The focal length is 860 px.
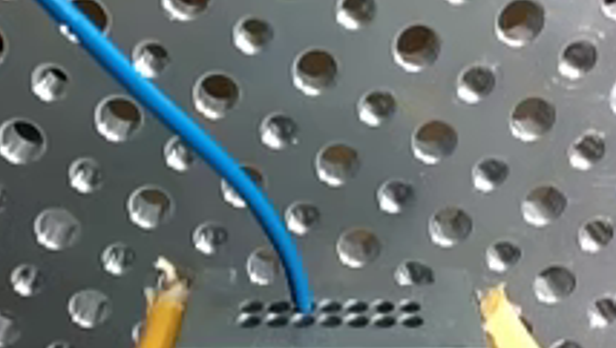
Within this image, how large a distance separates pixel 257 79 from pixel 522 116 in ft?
0.185

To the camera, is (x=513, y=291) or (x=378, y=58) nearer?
(x=378, y=58)

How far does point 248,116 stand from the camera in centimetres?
17.3

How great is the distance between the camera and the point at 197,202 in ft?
0.590

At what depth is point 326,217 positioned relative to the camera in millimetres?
182

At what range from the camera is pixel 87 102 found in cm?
17.0

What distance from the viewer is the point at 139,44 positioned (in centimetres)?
16.6

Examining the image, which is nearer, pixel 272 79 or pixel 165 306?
pixel 165 306

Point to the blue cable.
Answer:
(130, 81)

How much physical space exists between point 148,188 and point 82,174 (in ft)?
0.045

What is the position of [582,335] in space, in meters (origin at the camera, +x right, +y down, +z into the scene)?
(0.063, 0.037, 0.197)

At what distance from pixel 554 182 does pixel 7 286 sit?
11.8 cm

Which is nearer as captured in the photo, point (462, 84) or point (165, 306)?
point (165, 306)

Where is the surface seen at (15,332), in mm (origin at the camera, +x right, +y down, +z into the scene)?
(-65, 35, 193)

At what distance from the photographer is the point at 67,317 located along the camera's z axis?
0.190m

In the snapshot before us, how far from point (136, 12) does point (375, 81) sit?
0.048m

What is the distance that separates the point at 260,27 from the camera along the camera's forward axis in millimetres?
170

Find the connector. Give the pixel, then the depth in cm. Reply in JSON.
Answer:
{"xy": [332, 335], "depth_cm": 11.3}

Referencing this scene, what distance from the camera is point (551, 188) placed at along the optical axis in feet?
0.613
